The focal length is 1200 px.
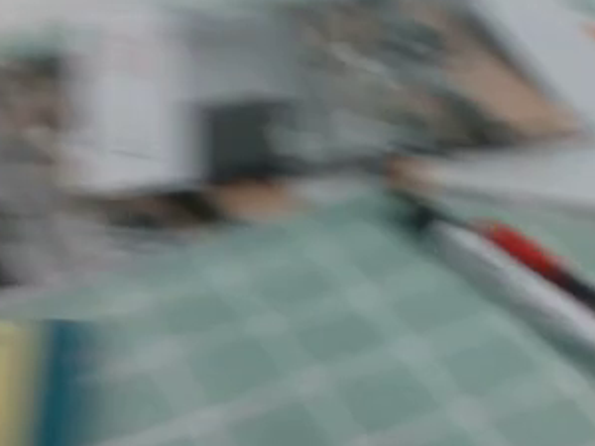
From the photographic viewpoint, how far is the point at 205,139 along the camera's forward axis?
1.994 ft

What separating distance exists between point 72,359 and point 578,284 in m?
0.223

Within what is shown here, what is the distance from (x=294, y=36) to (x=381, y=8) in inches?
2.68

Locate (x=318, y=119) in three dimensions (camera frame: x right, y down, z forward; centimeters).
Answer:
(1.1, -5.4, 62.7)

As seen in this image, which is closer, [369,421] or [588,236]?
[369,421]

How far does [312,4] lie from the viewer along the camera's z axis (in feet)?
2.449

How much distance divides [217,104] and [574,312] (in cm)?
22.8

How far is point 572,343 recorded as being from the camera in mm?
506

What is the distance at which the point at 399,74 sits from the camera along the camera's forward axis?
0.670 meters

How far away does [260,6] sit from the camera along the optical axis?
74.3 centimetres

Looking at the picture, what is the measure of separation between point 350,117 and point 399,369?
7.12 inches

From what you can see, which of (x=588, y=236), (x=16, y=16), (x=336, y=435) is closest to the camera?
(x=336, y=435)

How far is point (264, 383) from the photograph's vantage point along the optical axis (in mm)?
483

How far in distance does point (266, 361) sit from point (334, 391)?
32mm

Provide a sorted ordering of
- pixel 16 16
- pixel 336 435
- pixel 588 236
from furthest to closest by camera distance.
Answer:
1. pixel 16 16
2. pixel 588 236
3. pixel 336 435

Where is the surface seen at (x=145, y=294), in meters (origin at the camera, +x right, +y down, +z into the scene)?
(-0.066, 0.031, 0.527)

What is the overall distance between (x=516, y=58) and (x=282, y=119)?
15.4 centimetres

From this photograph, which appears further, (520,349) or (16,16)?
(16,16)

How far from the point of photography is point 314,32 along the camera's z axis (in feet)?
2.337

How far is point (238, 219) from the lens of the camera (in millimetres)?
570

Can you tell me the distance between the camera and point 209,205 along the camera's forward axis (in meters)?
0.575

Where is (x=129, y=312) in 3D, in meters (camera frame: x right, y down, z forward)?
(-0.072, 0.038, 0.517)

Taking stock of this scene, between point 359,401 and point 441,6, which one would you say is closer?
point 359,401
